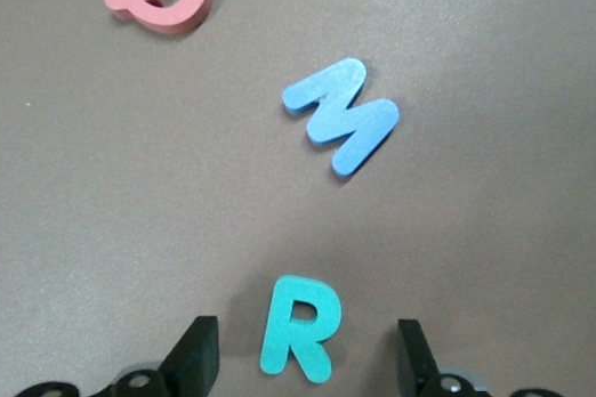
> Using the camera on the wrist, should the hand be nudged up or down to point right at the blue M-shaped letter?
up
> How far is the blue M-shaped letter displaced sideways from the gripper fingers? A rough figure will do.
13 mm right
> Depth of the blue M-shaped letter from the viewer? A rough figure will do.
158 mm
